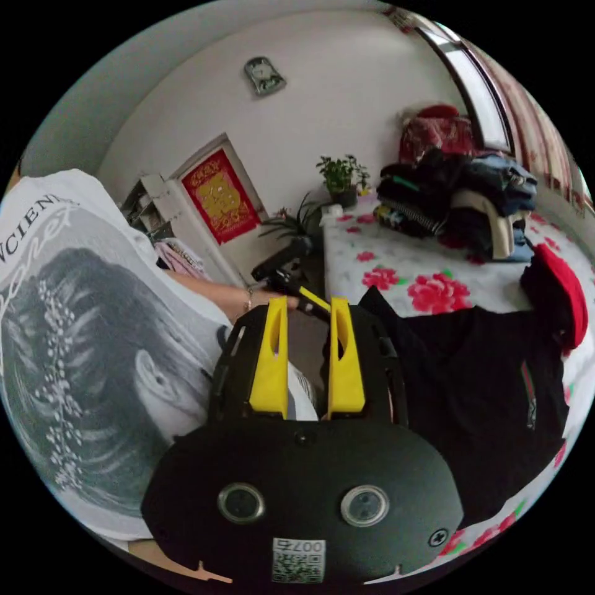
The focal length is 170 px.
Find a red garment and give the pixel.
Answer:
[572, 294]

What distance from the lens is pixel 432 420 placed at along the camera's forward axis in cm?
28.4
